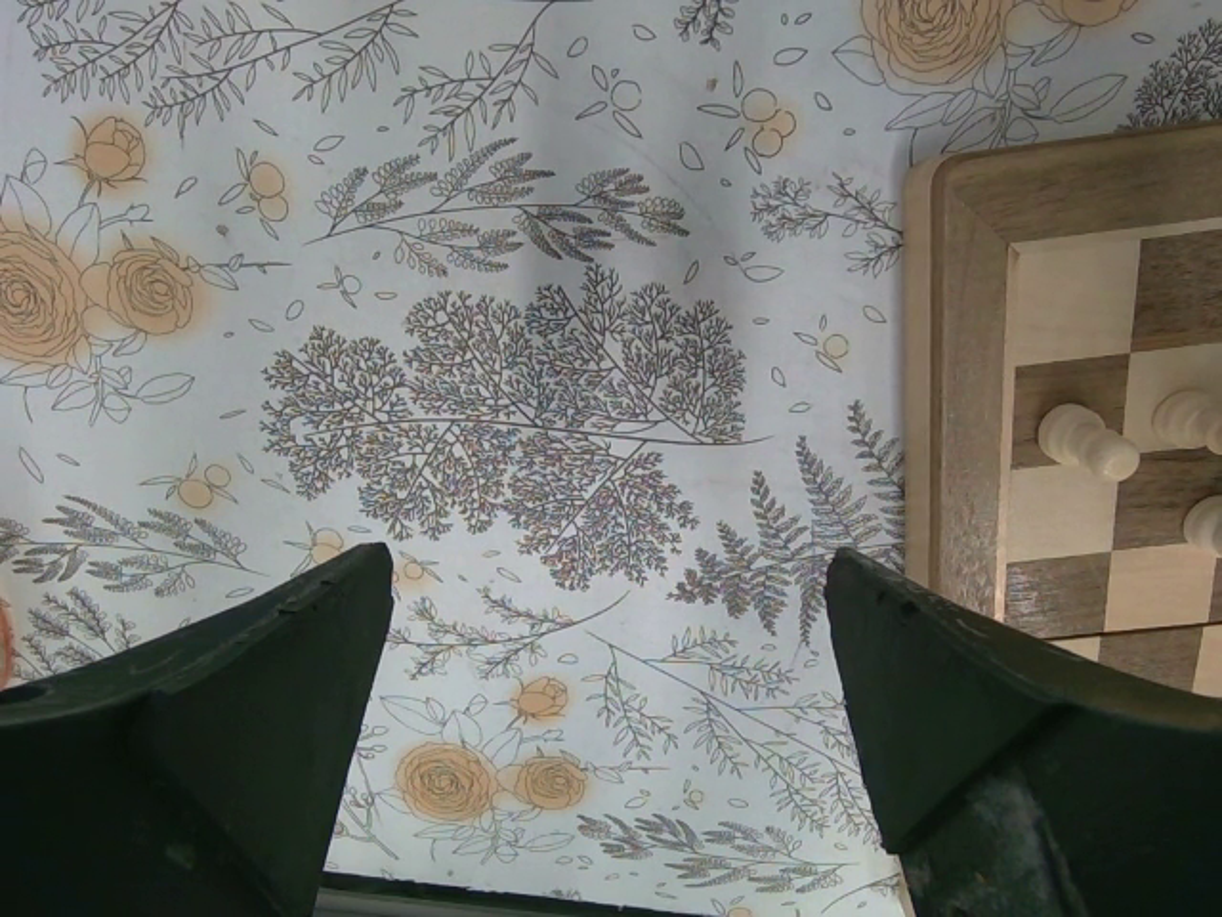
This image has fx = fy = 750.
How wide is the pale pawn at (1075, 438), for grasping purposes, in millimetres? 13 millimetres, roughly.
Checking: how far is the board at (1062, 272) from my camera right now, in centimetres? Close to 19.3 centimetres.
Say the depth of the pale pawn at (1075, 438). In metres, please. It's about 0.197 metres away.
